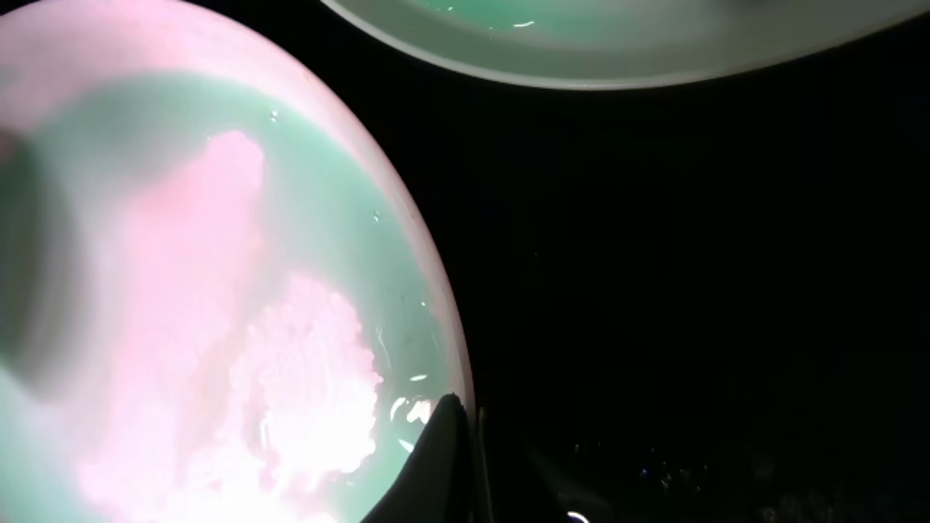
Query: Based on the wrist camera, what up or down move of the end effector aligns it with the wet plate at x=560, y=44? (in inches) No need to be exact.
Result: up: 3 inches
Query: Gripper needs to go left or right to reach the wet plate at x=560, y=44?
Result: right
